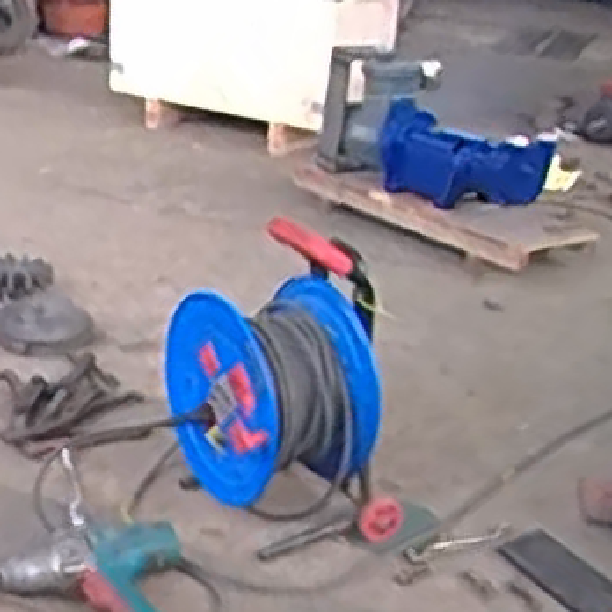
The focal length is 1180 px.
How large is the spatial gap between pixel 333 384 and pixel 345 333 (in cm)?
7.4

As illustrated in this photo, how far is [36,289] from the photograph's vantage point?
2.30 meters

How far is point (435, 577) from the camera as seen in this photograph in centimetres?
164.8

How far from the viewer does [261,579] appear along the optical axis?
5.267 feet

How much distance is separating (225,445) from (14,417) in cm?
47.4

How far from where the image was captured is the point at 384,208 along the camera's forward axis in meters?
2.94

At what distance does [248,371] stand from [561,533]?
23.15 inches

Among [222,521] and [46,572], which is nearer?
[46,572]

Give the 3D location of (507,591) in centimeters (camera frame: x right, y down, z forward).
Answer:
(28.4, 40.3, 165.0)

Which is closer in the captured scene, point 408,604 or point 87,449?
point 408,604

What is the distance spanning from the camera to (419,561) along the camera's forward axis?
5.493 feet

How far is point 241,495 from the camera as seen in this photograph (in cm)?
166.2

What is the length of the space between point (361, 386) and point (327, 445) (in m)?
0.10

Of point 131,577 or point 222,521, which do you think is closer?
point 131,577

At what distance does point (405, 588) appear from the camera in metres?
1.60

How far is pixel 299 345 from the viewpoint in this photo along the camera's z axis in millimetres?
1627

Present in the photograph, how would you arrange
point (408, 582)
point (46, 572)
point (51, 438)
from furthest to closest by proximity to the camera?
1. point (51, 438)
2. point (408, 582)
3. point (46, 572)

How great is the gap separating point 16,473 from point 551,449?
910 millimetres

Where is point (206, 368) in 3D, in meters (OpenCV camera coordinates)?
(-0.139, 0.088, 1.643)

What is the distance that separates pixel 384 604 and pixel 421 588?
6.1 centimetres

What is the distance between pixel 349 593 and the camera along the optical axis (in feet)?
5.22

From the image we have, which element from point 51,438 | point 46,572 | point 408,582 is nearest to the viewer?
point 46,572

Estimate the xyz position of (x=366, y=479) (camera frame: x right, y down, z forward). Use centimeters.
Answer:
(9.1, 26.1, 176.8)
